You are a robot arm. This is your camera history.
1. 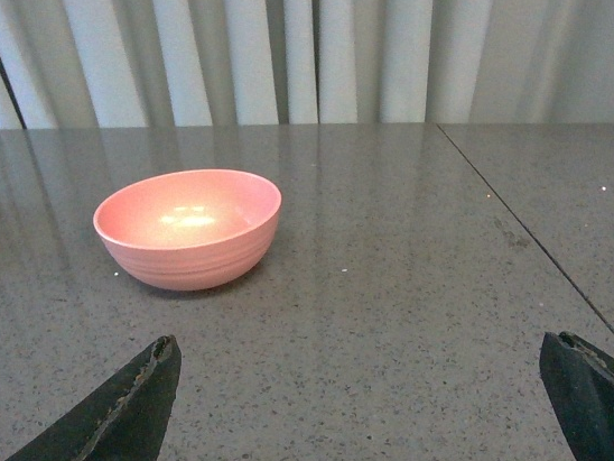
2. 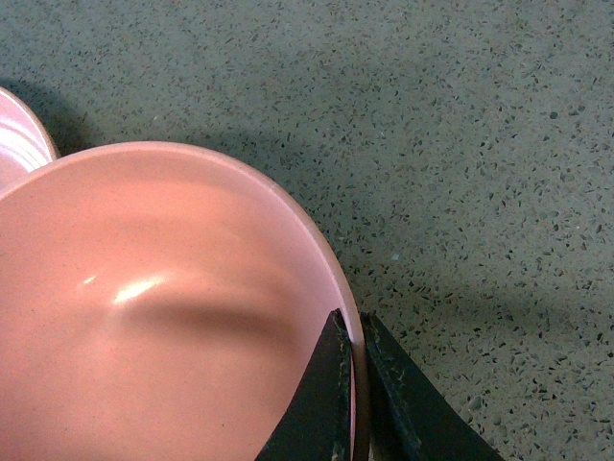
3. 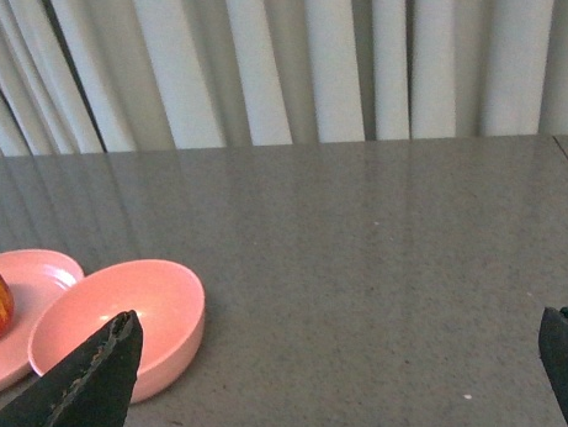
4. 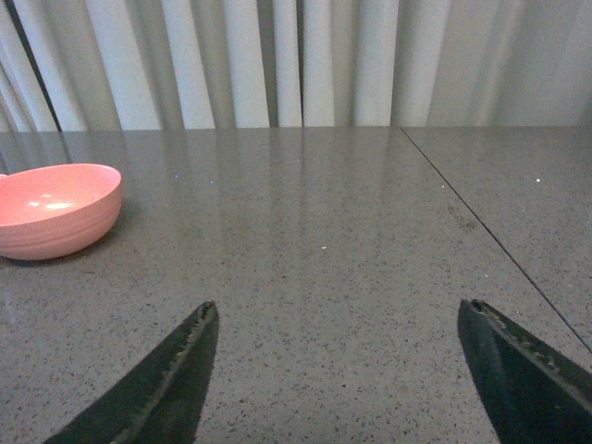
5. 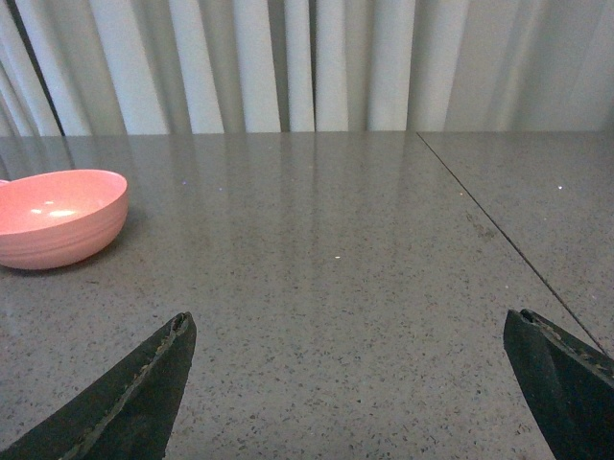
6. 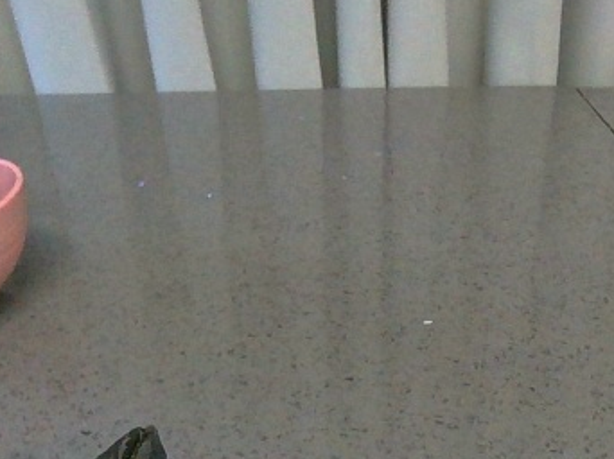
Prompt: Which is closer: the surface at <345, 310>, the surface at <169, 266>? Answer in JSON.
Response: {"answer": "surface at <345, 310>"}

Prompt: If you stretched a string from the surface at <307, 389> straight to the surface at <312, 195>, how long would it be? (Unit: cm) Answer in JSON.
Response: {"answer_cm": 20.8}

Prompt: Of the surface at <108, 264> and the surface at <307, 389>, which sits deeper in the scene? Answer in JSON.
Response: {"answer": "surface at <108, 264>"}

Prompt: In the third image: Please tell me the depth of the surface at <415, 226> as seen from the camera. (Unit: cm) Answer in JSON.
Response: {"answer_cm": 52.8}

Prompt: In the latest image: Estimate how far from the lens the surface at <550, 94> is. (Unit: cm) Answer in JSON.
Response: {"answer_cm": 66.9}

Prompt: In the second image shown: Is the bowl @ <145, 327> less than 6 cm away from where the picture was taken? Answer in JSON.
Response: {"answer": false}

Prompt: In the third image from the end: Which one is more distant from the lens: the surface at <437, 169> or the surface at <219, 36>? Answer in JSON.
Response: {"answer": "surface at <219, 36>"}

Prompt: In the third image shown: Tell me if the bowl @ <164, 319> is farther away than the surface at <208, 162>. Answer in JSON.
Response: {"answer": false}

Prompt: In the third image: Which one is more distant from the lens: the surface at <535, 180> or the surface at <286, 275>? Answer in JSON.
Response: {"answer": "surface at <535, 180>"}

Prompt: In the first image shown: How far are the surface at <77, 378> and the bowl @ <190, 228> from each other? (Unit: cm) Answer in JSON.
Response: {"answer_cm": 16.5}

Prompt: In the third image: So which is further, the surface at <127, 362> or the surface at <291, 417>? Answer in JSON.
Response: {"answer": "surface at <291, 417>"}

